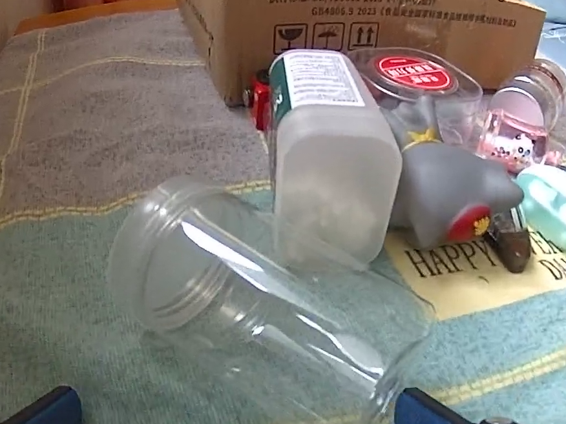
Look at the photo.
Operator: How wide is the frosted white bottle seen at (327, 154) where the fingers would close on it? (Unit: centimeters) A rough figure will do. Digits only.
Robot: 5
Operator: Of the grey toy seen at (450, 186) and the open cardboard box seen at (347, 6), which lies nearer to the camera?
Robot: grey toy
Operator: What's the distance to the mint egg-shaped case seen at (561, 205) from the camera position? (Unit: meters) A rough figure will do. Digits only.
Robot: 0.20
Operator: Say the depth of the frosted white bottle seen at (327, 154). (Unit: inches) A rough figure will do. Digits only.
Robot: 6
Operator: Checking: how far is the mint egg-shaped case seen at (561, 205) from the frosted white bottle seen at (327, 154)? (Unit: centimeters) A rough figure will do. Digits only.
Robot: 14
